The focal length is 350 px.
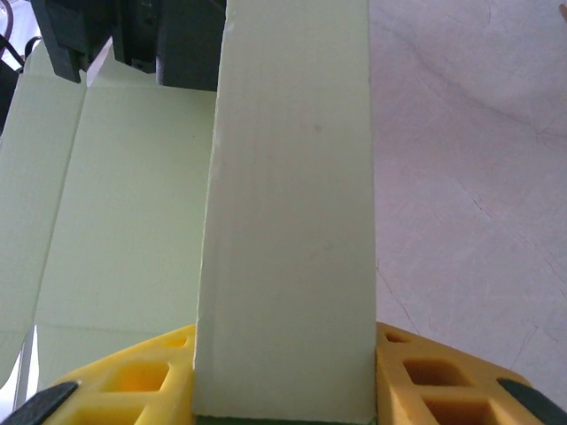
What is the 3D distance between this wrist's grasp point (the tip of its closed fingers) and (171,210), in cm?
11.6

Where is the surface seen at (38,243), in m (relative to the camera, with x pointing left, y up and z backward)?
(0.128, -0.016, -0.183)

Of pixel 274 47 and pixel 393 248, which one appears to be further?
pixel 393 248

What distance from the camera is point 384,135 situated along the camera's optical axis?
275 mm

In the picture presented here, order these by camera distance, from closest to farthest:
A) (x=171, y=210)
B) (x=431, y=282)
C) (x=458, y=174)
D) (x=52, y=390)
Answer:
(x=52, y=390) < (x=171, y=210) < (x=431, y=282) < (x=458, y=174)

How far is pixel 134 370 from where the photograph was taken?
6.8 cm

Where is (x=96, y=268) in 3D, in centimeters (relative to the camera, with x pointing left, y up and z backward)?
(9.4, -2.8, -17.8)

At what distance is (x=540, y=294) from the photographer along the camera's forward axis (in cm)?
20.2

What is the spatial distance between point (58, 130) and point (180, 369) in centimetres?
18.9

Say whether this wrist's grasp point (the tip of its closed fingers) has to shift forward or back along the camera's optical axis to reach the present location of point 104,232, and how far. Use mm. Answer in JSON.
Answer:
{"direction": "forward", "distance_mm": 91}

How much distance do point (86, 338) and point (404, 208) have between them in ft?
0.68

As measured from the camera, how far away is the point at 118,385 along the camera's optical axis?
0.06m

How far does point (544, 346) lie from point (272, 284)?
0.651 feet

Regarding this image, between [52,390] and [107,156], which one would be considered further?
[107,156]

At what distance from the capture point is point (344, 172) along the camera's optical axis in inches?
3.13

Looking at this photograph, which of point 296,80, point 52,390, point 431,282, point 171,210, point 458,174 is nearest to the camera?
point 52,390

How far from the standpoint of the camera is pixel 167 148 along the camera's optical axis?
0.646 feet

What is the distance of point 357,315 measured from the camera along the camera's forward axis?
0.235 ft

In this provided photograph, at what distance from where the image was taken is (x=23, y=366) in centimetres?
16.5

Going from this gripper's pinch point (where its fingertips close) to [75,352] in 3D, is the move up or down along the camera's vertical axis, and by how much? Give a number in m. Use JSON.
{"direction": "down", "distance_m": 0.031}

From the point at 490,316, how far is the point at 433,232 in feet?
0.20

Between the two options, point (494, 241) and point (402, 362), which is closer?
point (402, 362)

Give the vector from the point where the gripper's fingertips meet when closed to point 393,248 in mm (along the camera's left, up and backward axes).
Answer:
(-76, 12, -142)

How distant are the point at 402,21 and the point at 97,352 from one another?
356 mm

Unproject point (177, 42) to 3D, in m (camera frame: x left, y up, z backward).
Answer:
(0.041, 0.069, -0.140)

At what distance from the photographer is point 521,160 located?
0.783 ft

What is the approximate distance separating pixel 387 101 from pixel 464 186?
0.10m
